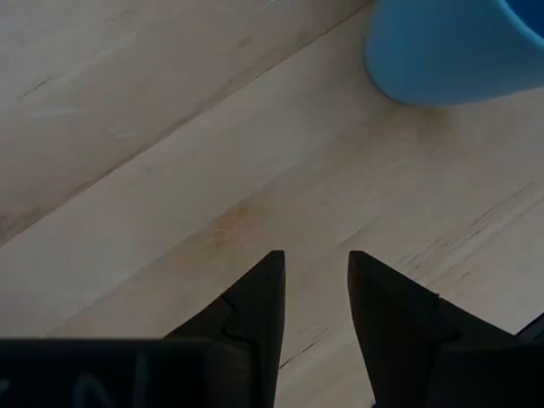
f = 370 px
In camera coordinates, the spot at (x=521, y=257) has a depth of 19.9cm.
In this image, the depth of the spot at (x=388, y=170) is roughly 19.1cm.
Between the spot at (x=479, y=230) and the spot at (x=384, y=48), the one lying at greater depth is the spot at (x=479, y=230).
